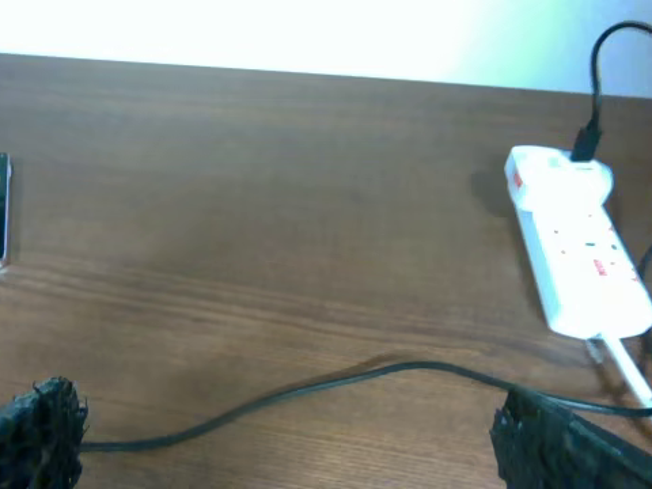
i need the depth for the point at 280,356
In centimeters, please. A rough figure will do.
I'd estimate 29 centimeters.
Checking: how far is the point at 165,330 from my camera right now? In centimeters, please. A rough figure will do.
The point at 165,330 sits about 30 centimeters away.
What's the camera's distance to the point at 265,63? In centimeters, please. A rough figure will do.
60 centimeters or so.
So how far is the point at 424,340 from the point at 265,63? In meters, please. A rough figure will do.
I get 0.46 meters.
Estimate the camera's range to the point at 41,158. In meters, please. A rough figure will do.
The depth is 0.44 meters.
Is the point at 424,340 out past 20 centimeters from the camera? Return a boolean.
true
